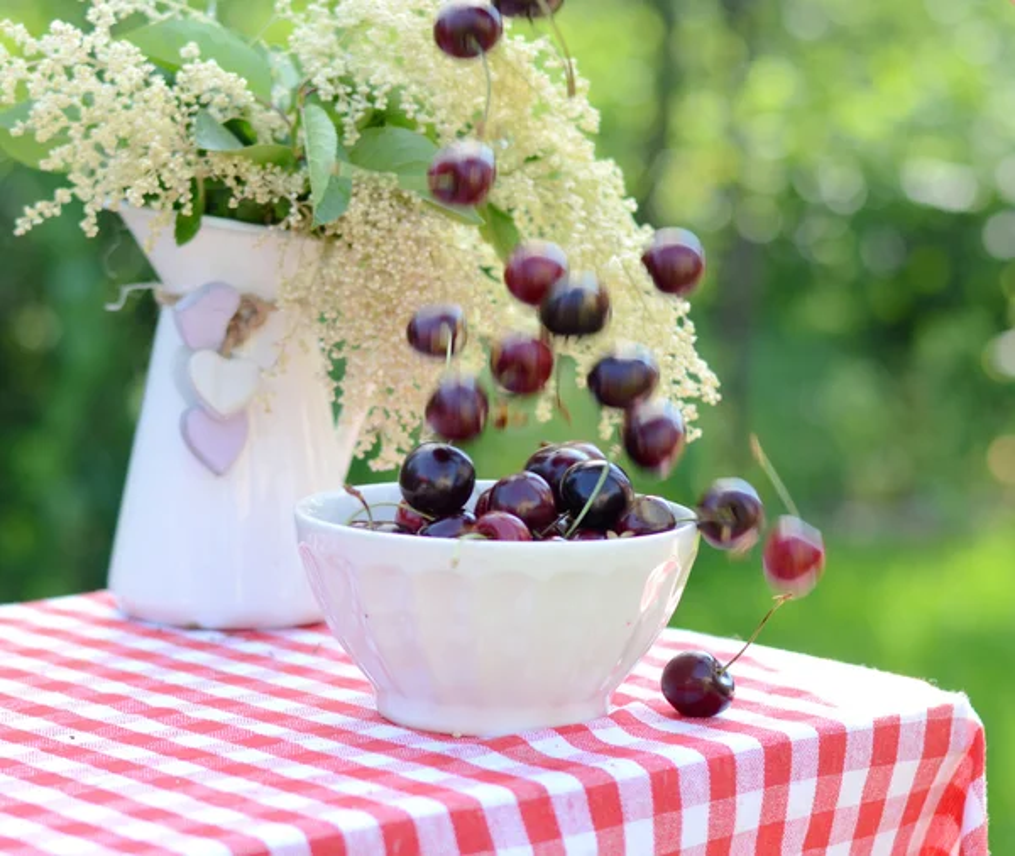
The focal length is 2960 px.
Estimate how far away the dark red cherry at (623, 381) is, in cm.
101.9
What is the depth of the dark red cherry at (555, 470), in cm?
104.5
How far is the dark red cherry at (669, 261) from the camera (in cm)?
105.9
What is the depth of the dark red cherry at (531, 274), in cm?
103.1
